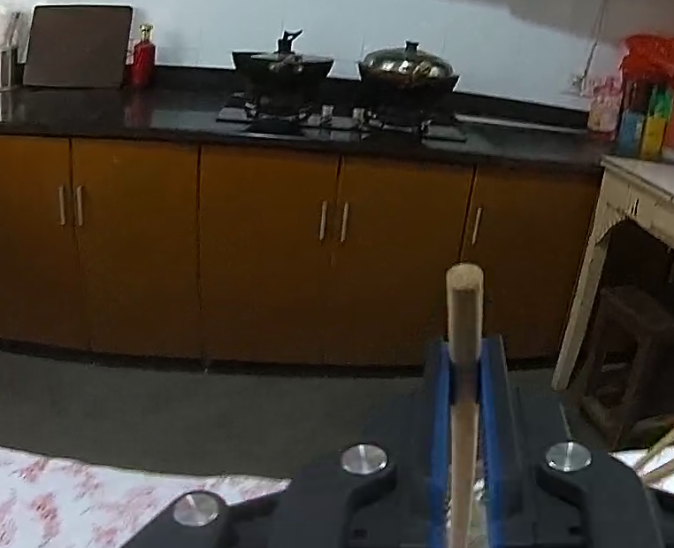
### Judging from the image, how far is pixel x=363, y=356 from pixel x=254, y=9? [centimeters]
123.0

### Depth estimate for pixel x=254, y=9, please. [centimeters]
173.3

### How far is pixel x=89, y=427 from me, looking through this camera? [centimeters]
138.7

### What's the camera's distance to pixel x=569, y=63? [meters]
1.877

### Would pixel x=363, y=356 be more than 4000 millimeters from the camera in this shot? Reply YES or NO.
NO

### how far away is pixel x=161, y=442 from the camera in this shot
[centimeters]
138.5

